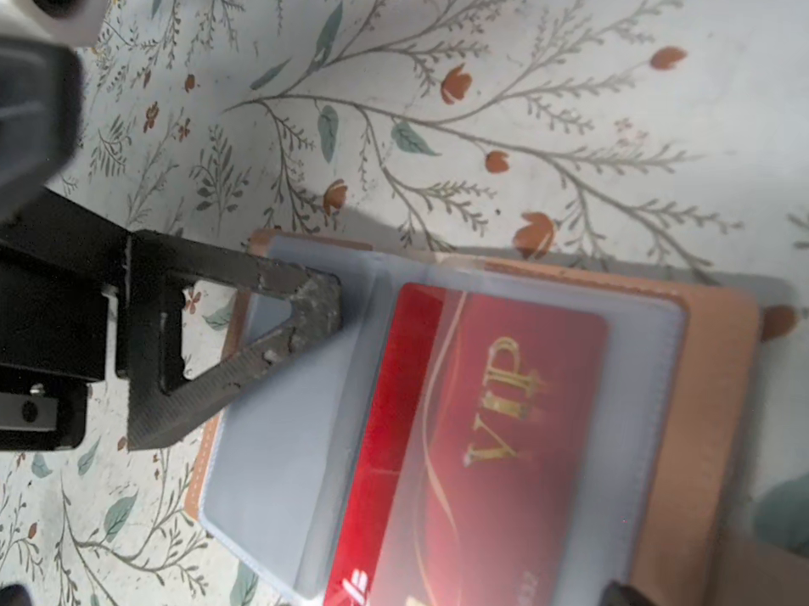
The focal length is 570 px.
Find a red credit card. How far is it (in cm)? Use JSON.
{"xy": [470, 459], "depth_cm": 13.3}
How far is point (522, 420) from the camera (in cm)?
12.8
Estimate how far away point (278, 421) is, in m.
0.175
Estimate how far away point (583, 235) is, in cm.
13.8
